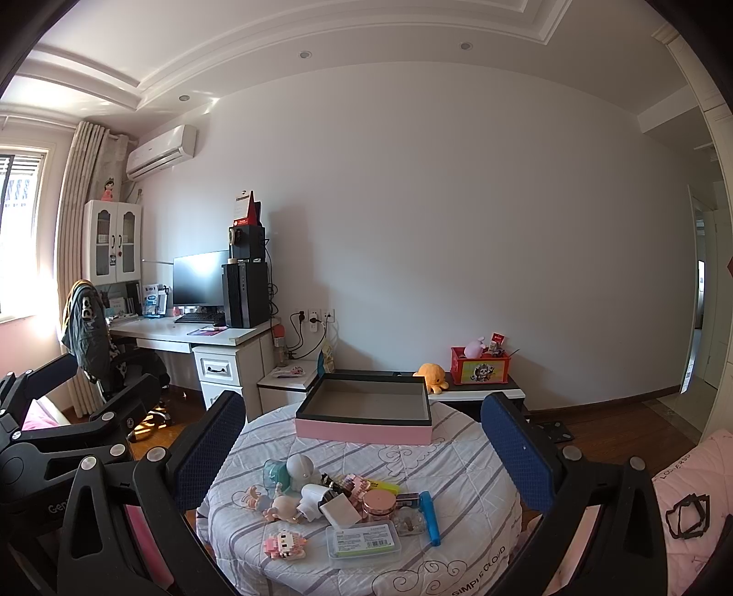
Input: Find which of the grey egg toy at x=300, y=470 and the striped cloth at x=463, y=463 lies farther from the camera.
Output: The striped cloth
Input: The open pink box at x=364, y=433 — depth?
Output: Roughly 54.0 centimetres
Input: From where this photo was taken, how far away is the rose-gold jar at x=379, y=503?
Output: Roughly 32.0 centimetres
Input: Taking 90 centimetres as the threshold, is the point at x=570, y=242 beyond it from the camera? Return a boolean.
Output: True
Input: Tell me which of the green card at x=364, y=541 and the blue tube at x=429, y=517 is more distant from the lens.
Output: The blue tube
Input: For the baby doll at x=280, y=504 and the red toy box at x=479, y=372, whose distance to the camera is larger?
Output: The red toy box
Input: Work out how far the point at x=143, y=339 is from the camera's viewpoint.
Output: Roughly 140.5 centimetres
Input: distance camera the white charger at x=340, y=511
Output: Roughly 32.5 centimetres
